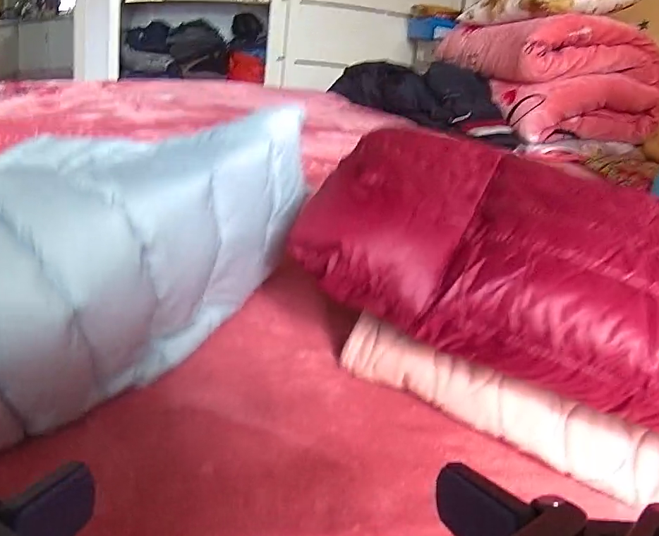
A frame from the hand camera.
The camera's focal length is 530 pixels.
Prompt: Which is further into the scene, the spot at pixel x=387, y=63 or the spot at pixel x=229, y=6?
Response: The spot at pixel x=229, y=6.

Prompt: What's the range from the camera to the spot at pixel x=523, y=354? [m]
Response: About 0.240m.

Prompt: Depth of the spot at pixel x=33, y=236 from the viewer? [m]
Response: About 0.200m.

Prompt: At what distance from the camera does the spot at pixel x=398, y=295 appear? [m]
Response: About 0.259m.

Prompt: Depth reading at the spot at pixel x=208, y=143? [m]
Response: About 0.286m.

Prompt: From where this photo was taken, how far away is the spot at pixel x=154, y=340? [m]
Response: About 0.269m.

